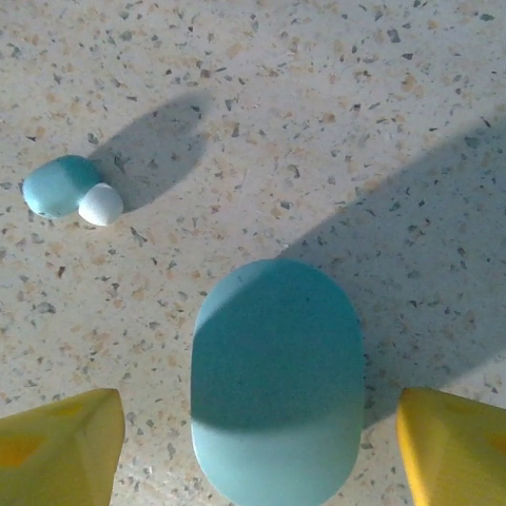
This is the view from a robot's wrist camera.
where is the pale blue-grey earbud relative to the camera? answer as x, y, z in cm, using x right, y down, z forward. (-5.1, -1.9, 11.4)
